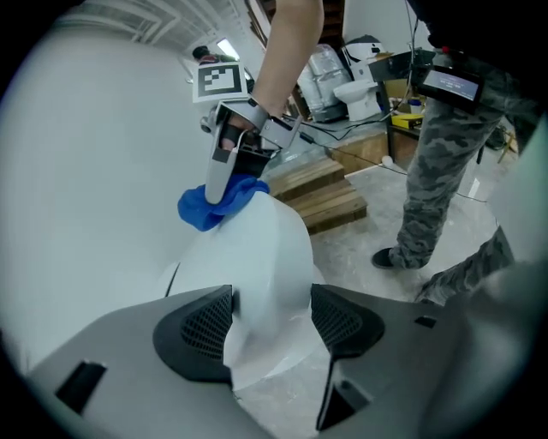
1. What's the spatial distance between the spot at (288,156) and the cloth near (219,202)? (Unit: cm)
130.6
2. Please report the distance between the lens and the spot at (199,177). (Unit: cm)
92.6
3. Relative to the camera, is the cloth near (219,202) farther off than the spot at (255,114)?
Yes.
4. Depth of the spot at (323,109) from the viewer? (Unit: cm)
142.1
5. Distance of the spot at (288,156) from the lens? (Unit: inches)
50.5
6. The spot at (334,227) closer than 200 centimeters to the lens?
Yes.
